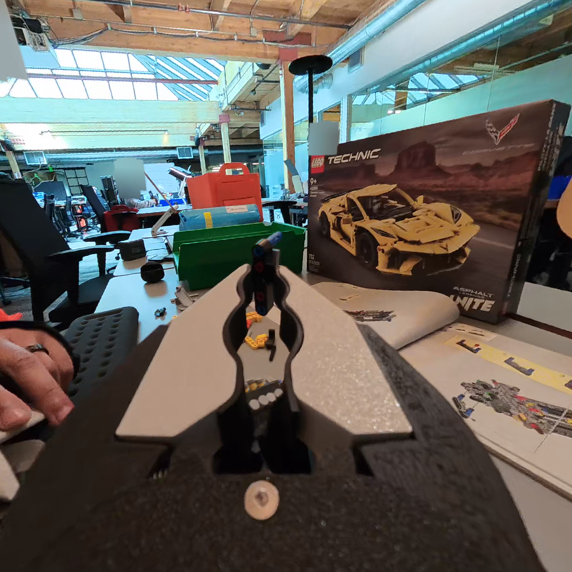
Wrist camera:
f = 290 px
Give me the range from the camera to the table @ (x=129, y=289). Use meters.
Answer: Maybe 0.644 m.
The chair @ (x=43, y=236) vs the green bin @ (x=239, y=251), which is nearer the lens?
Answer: Should be the green bin.
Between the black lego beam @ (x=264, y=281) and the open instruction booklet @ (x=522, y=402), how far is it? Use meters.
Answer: About 0.273 m apart.
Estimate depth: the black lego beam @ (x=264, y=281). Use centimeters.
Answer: Looks like 14.2 cm.
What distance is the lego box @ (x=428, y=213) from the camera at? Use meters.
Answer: It's roughly 0.456 m from the lens.
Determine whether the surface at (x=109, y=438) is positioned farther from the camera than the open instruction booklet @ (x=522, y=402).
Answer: nope
